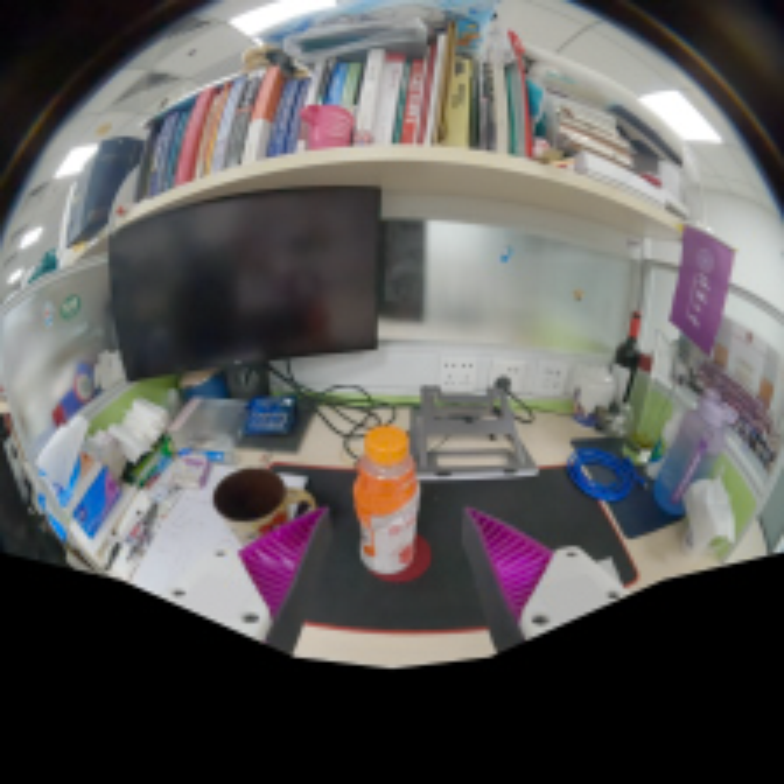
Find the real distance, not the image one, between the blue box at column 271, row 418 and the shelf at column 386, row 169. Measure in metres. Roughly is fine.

Approx. 0.49 m

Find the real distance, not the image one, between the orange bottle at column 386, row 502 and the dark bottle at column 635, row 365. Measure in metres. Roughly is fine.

Approx. 0.67 m

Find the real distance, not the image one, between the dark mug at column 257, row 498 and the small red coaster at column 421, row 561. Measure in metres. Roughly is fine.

Approx. 0.23 m

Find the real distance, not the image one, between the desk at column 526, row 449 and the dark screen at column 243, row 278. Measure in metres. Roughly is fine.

Approx. 0.62 m

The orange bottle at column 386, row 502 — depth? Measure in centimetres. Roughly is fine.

Approx. 26 cm

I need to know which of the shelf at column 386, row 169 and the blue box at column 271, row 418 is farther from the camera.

The blue box

